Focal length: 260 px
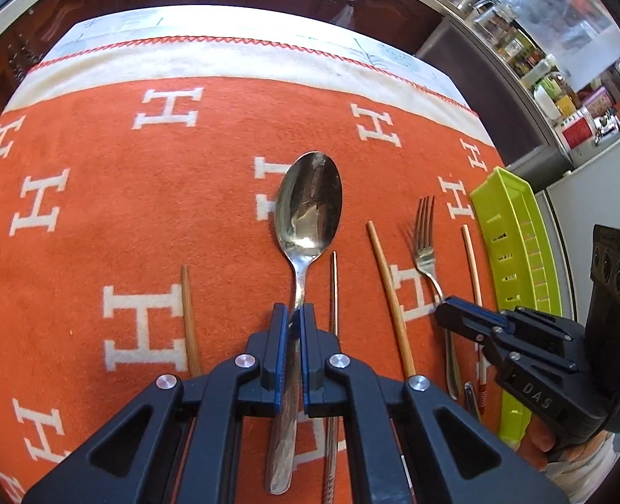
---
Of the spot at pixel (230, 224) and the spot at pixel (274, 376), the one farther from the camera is the spot at pixel (230, 224).
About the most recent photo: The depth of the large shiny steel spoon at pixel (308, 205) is 5.6in.
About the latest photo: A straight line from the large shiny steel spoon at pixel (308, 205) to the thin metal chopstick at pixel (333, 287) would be 1.9in long.
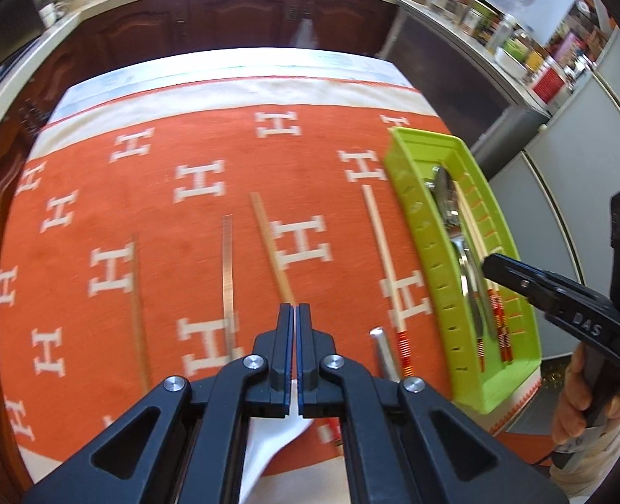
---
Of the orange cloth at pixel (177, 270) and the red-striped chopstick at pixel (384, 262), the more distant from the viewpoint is the red-striped chopstick.
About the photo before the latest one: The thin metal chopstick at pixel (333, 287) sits 5.9in from the camera.
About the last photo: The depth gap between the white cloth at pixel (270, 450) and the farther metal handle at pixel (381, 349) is 2.1in.
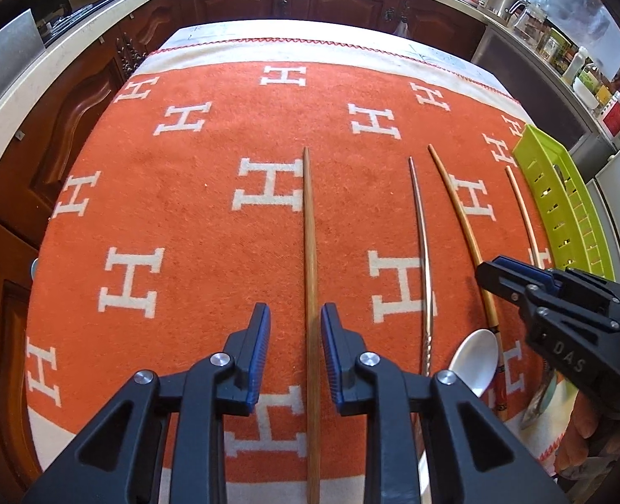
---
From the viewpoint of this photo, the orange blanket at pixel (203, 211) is 6.3in away.
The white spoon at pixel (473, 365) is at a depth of 5.3in.
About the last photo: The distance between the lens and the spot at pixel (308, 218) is 6.5in.
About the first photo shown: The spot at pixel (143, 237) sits 4.7in from the camera.
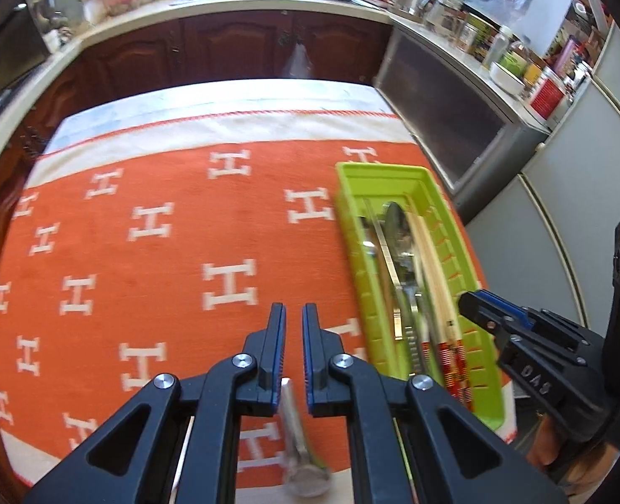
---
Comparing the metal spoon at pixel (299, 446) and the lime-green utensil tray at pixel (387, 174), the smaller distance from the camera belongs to the metal spoon.
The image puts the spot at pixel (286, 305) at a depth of 9.0in.
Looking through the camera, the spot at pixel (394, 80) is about 30.6in away.
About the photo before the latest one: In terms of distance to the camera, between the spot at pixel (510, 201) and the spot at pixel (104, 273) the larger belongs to the spot at pixel (510, 201).
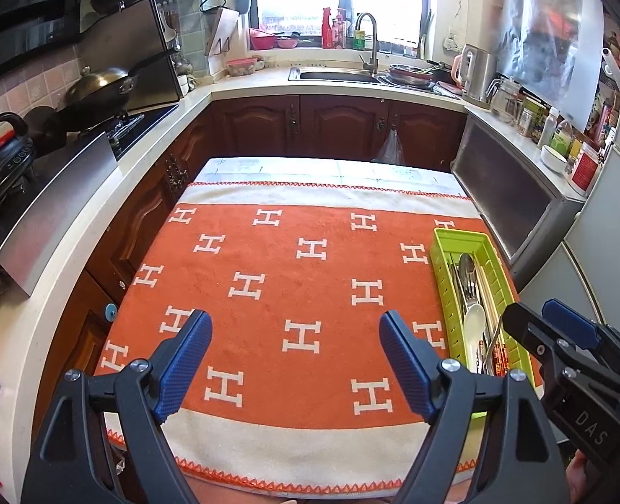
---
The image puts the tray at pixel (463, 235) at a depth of 15.7in.
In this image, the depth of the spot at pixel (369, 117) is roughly 37.3in.
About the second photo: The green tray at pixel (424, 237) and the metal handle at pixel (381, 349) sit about 4.5in from each other.
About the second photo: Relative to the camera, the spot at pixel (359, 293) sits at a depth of 8.7in.
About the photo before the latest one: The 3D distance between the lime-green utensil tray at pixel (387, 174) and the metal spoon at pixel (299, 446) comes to 11.1in.
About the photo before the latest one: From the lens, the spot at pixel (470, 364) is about 8.4in away.
